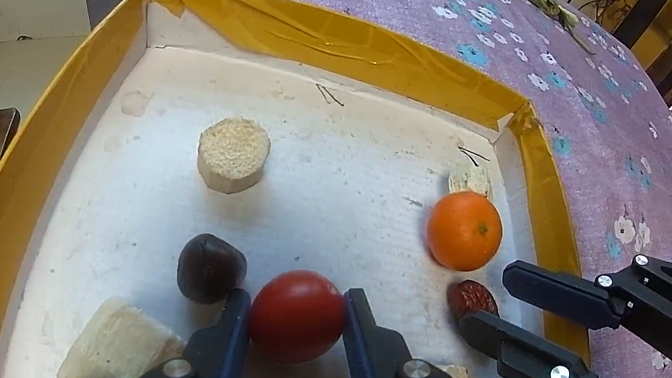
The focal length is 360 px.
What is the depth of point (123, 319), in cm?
9.0
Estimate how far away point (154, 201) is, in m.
0.138
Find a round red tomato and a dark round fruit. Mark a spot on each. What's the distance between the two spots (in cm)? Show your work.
Round red tomato: at (298, 314), depth ≈ 10.3 cm
Dark round fruit: at (212, 268), depth ≈ 11.1 cm
Gap in the image plane ≈ 2.9 cm
Depth gap = 11.1 - 10.3 = 0.8 cm
Straight-line distance = sqrt(gap in the image plane^2 + depth gap^2) = sqrt(2.9^2 + 0.8^2) = 3.0 cm
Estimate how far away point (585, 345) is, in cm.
11.0
